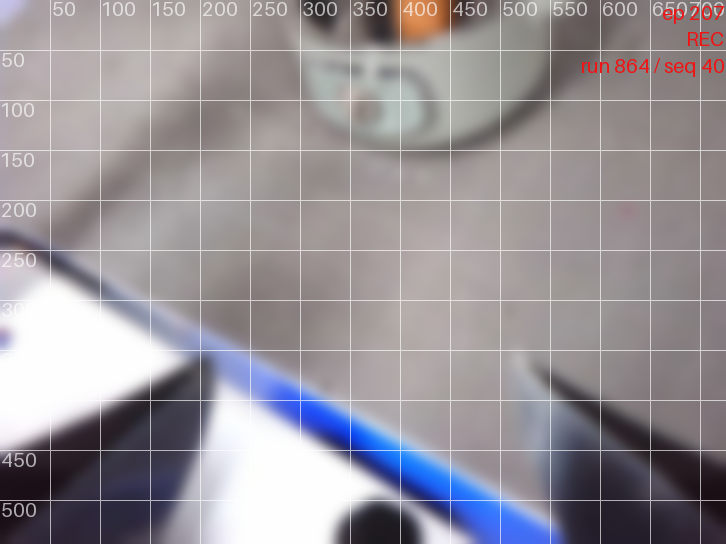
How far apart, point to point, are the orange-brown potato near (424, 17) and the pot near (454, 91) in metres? 0.098 metres.
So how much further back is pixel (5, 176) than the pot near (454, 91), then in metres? 0.204 metres.
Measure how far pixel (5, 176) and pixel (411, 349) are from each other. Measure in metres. 0.552 metres.
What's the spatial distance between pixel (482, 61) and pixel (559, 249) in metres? 0.164 metres.
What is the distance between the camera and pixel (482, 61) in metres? 0.406 metres.
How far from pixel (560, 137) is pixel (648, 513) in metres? 0.445 metres.
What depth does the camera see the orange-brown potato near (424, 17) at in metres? 0.468 metres.
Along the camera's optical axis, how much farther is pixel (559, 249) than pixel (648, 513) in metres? 0.343 metres.
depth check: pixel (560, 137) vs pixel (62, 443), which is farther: Pixel (560, 137).
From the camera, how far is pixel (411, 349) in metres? 0.415 metres.
